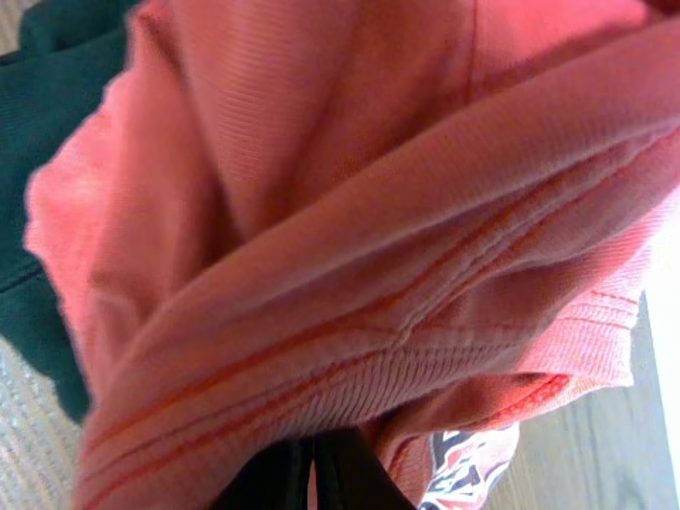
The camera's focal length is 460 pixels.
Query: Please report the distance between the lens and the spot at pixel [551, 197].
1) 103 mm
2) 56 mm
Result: 1
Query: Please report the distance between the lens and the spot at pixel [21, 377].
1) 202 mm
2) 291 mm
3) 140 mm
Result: 3
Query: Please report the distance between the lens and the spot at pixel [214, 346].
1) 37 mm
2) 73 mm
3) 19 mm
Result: 2
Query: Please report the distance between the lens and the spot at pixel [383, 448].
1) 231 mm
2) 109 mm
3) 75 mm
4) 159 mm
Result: 2
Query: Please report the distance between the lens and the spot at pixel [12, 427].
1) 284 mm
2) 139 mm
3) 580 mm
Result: 2
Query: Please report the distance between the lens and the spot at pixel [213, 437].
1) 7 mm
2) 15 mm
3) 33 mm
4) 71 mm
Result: 4
